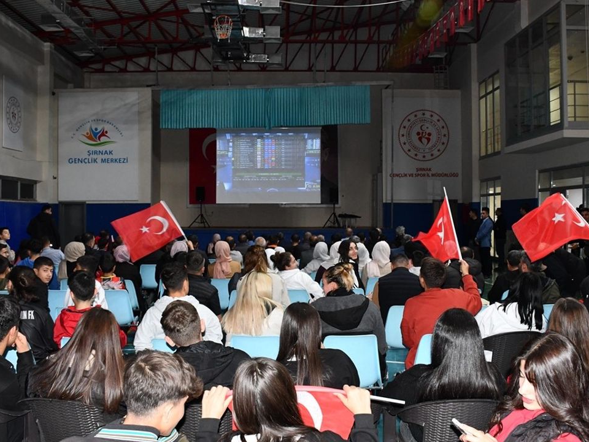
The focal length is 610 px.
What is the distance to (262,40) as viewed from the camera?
487 inches

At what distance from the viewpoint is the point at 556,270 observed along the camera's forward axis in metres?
6.38

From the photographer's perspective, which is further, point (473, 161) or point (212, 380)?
point (473, 161)

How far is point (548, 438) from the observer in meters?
1.66

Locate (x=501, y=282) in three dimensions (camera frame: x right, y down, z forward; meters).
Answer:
(1.87, 0.56, 5.48)

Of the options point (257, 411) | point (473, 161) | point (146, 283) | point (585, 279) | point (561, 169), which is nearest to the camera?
point (257, 411)

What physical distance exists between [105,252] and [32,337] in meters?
2.81

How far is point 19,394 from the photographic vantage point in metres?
2.58

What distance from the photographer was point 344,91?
15510 millimetres

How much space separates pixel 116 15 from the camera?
15.0m

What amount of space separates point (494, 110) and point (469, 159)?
1.87 metres

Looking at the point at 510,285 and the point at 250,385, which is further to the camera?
the point at 510,285

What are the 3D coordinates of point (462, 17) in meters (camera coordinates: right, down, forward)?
(2.68, -3.25, 9.67)

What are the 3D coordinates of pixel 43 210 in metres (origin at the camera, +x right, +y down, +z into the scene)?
(-5.61, -0.23, 13.63)

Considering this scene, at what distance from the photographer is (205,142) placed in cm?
1958

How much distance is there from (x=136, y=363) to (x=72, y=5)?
13.8 m

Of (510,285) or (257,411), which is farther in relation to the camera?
(510,285)

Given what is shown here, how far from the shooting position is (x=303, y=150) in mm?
17764

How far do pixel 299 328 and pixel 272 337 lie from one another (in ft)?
2.86

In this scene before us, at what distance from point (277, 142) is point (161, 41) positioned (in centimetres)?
461

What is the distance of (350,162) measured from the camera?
19.7m

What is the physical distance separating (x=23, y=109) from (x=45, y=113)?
936 mm

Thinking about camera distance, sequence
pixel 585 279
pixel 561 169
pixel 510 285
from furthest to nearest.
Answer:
pixel 561 169 > pixel 510 285 > pixel 585 279
